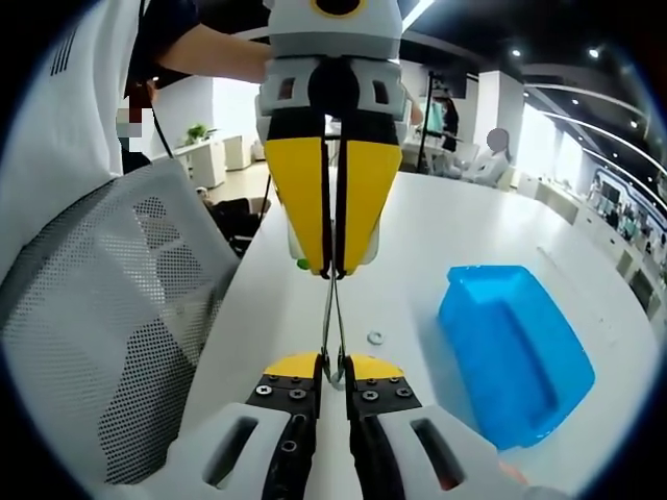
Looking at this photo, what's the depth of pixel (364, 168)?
The camera is 2.8 inches from pixel (364, 168).
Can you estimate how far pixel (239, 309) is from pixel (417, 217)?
They're about 13.5 inches apart.
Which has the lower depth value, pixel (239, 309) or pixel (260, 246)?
Closer: pixel (239, 309)
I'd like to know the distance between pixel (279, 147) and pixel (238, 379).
Just about 6.4 inches.
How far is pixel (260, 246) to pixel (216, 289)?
I get 3.5 inches.
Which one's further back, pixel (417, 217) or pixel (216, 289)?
pixel (417, 217)
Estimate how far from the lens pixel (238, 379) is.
I'd estimate 5.5 inches.
